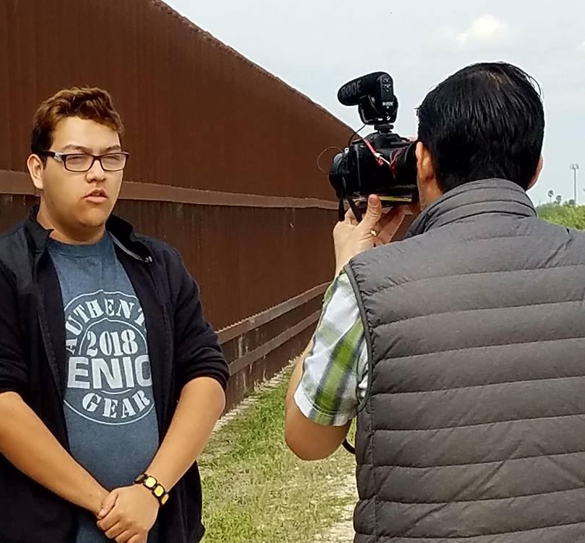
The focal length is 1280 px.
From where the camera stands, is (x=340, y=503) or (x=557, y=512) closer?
(x=557, y=512)

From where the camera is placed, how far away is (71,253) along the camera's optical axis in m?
3.12

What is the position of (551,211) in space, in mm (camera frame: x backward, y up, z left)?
(-45586, 2125, -9182)

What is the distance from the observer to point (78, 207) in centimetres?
310

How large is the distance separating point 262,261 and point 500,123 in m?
7.83

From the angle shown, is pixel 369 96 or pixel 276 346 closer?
pixel 369 96

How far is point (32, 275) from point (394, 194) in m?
0.86

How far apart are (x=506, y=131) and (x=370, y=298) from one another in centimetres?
42

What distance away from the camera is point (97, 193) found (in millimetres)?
3113

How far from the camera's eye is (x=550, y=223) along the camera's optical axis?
249 centimetres

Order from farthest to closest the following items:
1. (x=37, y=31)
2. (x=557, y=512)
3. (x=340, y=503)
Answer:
(x=340, y=503)
(x=37, y=31)
(x=557, y=512)

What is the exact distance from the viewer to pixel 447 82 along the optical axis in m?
2.45

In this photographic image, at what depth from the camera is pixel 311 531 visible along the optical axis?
6.14 m

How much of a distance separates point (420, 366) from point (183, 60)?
5.77 m

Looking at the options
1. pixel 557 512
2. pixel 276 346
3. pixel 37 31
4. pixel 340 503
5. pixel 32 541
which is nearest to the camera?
pixel 557 512

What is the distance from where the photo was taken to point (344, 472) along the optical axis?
7505 mm

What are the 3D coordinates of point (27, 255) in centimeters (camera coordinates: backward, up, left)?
(-301, 4, 62)

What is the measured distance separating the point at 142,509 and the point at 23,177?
2294 mm

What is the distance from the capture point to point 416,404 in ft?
7.34

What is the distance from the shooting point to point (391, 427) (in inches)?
89.1

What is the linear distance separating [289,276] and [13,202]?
6.80 meters

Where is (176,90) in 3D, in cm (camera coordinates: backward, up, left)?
(-751, 106, 68)
